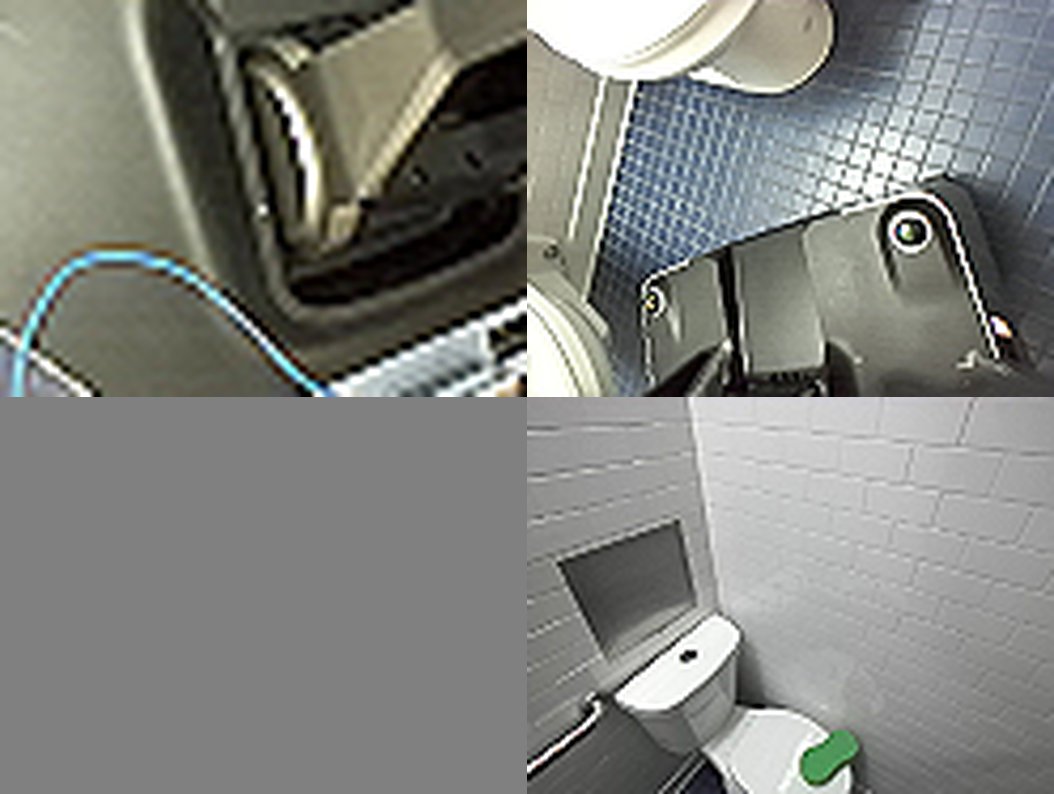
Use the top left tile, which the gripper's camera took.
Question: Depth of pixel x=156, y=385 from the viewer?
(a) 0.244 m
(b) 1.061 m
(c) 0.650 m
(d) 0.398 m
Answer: (d)

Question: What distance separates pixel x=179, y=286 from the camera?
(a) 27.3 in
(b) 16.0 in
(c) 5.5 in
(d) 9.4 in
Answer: (b)

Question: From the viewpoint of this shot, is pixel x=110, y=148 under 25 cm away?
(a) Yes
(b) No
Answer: (b)

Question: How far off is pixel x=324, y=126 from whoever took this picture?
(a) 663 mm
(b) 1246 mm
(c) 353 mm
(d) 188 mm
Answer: (c)

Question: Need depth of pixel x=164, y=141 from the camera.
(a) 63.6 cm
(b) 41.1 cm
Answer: (b)

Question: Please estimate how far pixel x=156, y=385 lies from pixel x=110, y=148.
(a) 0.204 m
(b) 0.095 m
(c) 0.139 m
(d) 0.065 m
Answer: (c)

